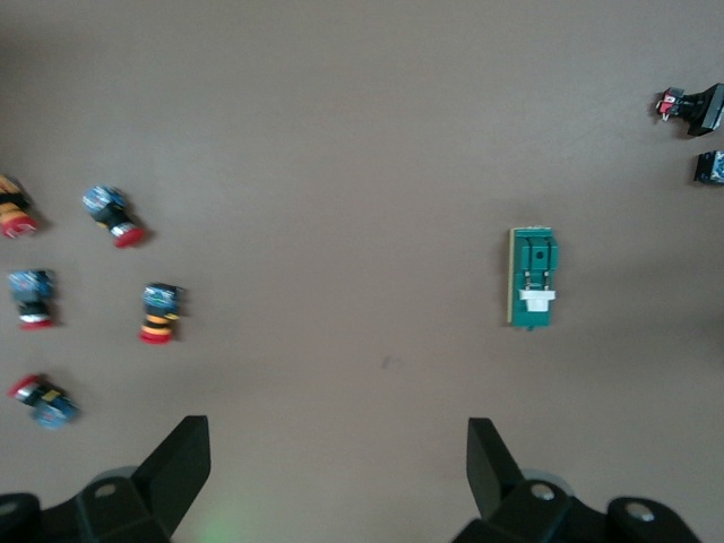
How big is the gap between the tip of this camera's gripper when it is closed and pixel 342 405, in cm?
44.4

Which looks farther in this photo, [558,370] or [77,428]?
[77,428]

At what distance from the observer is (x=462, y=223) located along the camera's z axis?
551mm

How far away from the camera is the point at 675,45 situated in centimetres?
51.0

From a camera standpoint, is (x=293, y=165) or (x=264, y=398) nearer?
(x=293, y=165)

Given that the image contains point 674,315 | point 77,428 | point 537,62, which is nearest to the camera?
point 537,62

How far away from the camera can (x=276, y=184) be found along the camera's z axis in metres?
0.56

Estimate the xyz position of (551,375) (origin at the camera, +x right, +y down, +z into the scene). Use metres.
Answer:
(0.244, 0.129, 0.573)

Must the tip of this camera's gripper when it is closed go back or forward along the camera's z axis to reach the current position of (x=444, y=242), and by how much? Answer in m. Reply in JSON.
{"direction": "forward", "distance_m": 0.391}

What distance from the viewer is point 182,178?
559 mm

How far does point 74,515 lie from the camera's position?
0.10 metres

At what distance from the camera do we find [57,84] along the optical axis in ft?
1.80

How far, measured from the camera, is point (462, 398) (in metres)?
0.58

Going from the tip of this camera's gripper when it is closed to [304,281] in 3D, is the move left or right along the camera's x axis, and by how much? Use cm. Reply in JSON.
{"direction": "left", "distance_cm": 6.8}

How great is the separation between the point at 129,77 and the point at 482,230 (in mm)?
482

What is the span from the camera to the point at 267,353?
0.59m

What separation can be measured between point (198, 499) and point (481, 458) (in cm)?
62.4

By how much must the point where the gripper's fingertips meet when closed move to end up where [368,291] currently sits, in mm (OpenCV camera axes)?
(14, -43, 404)

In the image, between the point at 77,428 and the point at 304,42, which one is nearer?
the point at 304,42

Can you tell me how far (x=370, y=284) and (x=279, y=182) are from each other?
173 millimetres

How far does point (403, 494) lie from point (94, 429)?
1.463 ft

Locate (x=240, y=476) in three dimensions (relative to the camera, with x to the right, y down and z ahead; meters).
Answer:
(-0.177, 0.283, 0.616)

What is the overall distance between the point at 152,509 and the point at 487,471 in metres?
0.09

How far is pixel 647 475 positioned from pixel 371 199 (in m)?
0.52

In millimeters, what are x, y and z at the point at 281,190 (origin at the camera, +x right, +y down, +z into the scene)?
(-107, -109, 556)

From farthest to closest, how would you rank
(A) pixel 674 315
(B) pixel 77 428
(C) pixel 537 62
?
1. (B) pixel 77 428
2. (A) pixel 674 315
3. (C) pixel 537 62

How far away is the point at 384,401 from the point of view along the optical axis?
1.932 ft
